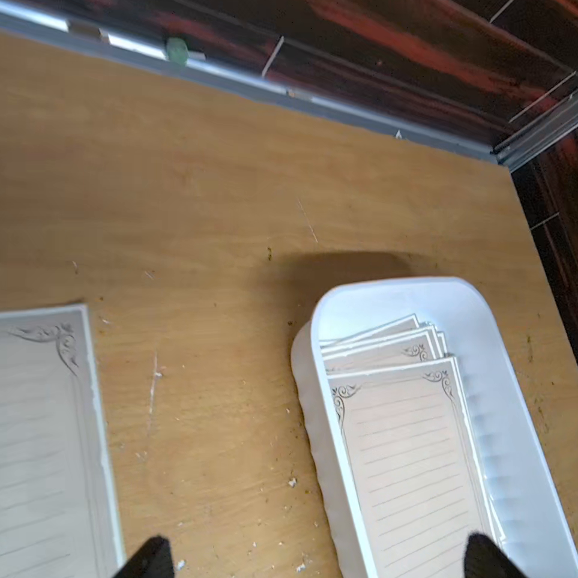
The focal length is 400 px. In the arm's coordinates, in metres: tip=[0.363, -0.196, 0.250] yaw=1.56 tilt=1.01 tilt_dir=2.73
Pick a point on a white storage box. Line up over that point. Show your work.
White storage box: at (445, 302)
Going straight down, the gripper lands at: (131, 531)
Gap right in the picture ≈ 0.280 m
Gap up in the picture ≈ 0.210 m
Picture right, in the arm's axes = (cos(yaw), sin(yaw)) = (cos(1.56), sin(1.56)) = (0.011, 1.000)
Picture up, in the arm's axes = (-sin(yaw), cos(yaw)) = (-1.000, 0.011)
Move = gap right · picture right + gap up · picture up = 0.280 · (0.011, 1.000) + 0.210 · (-1.000, 0.011) = (-0.207, 0.282) m
Goal = tip + move = (0.363, -0.196) + (-0.207, 0.282) = (0.156, 0.086) m
Distance to move = √((-0.207)² + 0.282²) = 0.350 m
Lined up already (within 0.02 m)? 0.350 ≥ 0.02, so no
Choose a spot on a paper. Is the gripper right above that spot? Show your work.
Paper: at (401, 412)
Going straight down, the gripper lands at: (131, 531)
Gap right in the picture ≈ 0.247 m
Gap up in the picture ≈ 0.102 m
Picture right, in the arm's axes = (cos(yaw), sin(yaw)) = (cos(1.56), sin(1.56)) = (0.011, 1.000)
Picture up, in the arm's axes = (-sin(yaw), cos(yaw)) = (-1.000, 0.011)
Move = gap right · picture right + gap up · picture up = 0.247 · (0.011, 1.000) + 0.102 · (-1.000, 0.011) = (-0.099, 0.248) m
Goal = tip + move = (0.363, -0.196) + (-0.099, 0.248) = (0.264, 0.052) m
Distance to move = √((-0.099)² + 0.248²) = 0.267 m
Lined up (within 0.02 m)? 0.267 ≥ 0.02, so no
